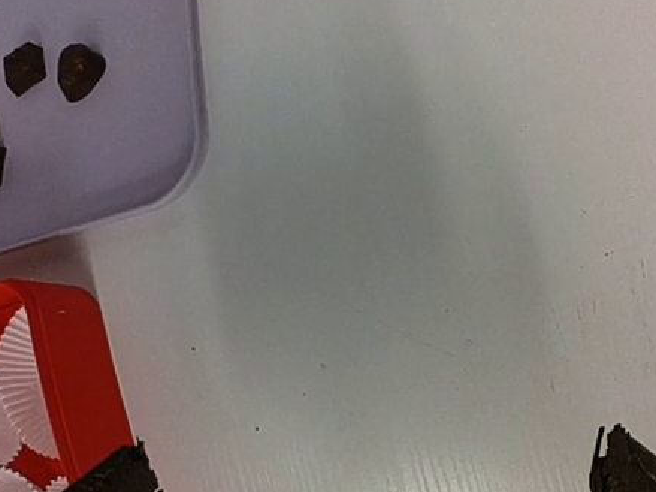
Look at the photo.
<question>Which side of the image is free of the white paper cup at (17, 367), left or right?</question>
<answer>Right.</answer>
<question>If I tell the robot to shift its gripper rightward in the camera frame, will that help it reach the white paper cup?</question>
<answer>No.</answer>
